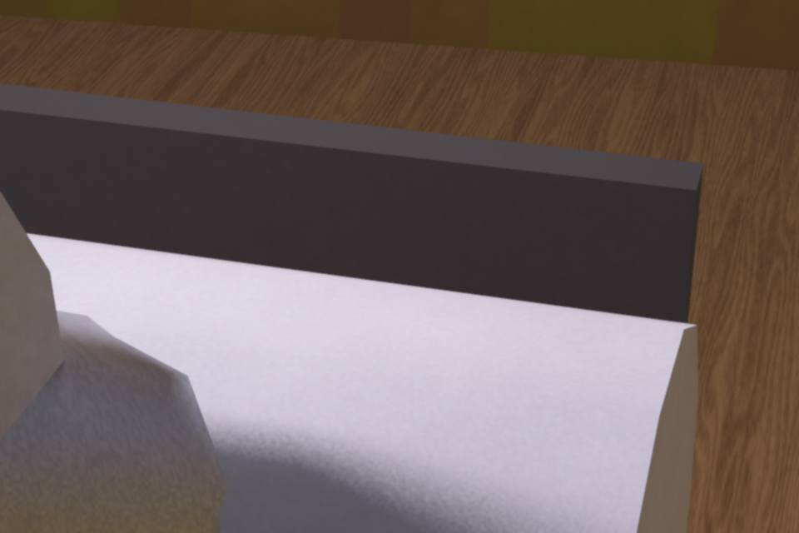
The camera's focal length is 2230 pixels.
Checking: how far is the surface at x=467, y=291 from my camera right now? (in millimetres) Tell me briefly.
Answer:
The surface at x=467, y=291 is at a depth of 658 mm.
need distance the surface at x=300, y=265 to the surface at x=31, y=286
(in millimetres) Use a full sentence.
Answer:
A straight line from the surface at x=300, y=265 to the surface at x=31, y=286 would be 410 mm long.
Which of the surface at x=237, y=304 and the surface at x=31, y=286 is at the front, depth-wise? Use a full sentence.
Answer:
The surface at x=237, y=304 and the surface at x=31, y=286 differ in depth, and the closer of them is the surface at x=31, y=286.
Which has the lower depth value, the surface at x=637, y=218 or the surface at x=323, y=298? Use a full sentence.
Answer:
Depth-wise, of the surface at x=637, y=218 and the surface at x=323, y=298, the nearer is the surface at x=323, y=298.
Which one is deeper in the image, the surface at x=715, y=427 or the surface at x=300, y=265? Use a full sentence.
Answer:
Comparing the surface at x=300, y=265 with the surface at x=715, y=427, the object at greater depth is the surface at x=715, y=427.
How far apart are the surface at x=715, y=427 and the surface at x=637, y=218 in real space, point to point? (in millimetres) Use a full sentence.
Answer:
From the surface at x=715, y=427 to the surface at x=637, y=218 it is 1989 mm.
